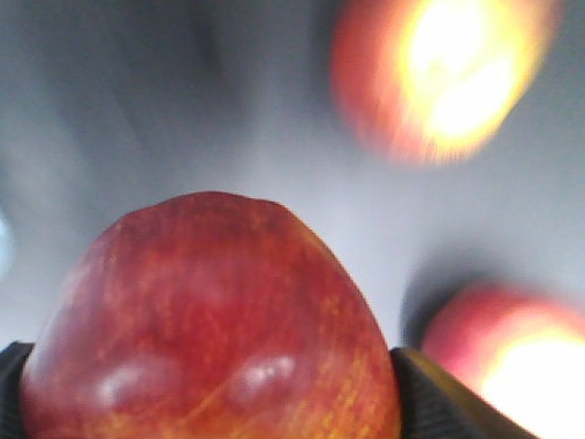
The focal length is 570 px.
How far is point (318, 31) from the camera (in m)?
0.26
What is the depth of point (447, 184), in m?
0.31
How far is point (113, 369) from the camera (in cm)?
9.1
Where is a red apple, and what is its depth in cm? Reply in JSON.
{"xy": [210, 383], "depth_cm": 8.6}
